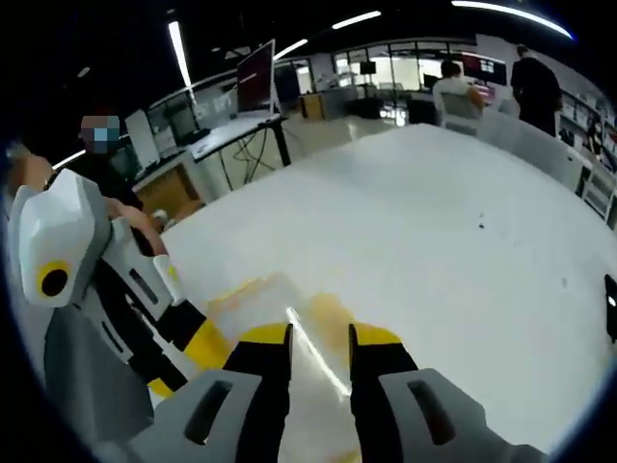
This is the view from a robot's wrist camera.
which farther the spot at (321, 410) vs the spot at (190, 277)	the spot at (190, 277)
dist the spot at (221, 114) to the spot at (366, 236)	595.4 cm
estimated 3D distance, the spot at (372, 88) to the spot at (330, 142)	248.4 cm
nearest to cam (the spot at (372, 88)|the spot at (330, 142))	the spot at (330, 142)
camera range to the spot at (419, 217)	31.1 cm
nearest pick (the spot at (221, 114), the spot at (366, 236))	the spot at (366, 236)
